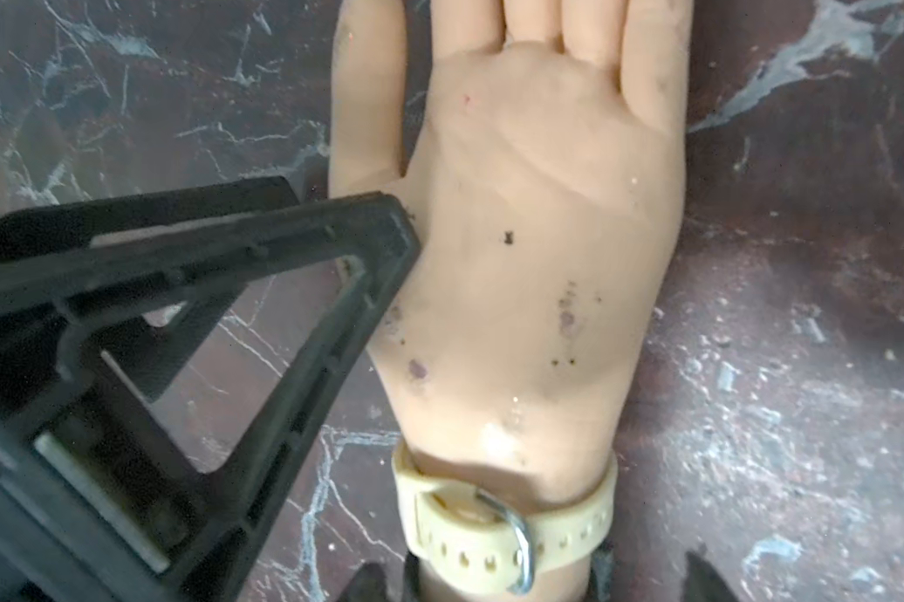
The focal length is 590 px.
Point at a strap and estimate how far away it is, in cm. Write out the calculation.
Location: (466, 531)
Opposite edges: (401, 514), (608, 529)
Size in the image = sqrt((608 - 401)**2 + (529 - 514)**2) = 208 px
Real size ~ 4.9 cm
Distance = focal length * real size / size in the image = 590 * 4.9 / 208 = 13.9 cm
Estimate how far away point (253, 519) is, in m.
0.108
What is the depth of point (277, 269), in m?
0.112
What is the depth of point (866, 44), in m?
0.122
